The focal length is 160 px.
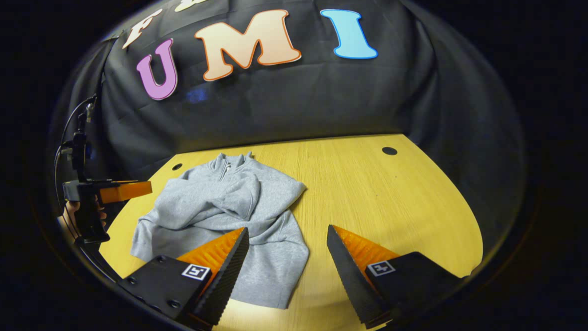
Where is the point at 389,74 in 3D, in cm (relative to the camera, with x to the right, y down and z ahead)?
(37.0, -38.8, 43.8)

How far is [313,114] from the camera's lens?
567 millimetres

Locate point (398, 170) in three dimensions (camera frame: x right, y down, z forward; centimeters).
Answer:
(30.3, 1.6, 39.3)

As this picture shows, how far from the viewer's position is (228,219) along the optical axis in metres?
0.288

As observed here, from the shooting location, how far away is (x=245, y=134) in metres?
0.633

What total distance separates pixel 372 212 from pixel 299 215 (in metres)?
0.156

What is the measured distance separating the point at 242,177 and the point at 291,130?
295 mm

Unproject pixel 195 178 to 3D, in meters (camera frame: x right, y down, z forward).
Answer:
(-0.344, 0.054, 0.484)

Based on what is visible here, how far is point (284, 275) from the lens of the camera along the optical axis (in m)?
0.204

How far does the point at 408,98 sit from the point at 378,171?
0.414 meters

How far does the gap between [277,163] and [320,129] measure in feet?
0.760

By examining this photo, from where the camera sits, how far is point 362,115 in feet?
1.811

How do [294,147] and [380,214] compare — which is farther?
[294,147]

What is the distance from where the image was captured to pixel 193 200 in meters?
0.342

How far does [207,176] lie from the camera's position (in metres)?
0.487

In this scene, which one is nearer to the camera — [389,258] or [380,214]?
[389,258]

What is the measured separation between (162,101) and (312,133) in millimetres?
710

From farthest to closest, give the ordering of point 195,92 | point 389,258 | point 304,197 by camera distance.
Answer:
point 195,92 → point 304,197 → point 389,258

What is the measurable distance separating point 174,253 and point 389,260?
387 millimetres

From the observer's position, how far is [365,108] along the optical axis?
532 millimetres

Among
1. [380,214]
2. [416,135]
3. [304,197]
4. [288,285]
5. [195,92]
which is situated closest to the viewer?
[288,285]

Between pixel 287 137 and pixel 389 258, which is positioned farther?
pixel 287 137

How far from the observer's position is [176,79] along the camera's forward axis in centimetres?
42.9
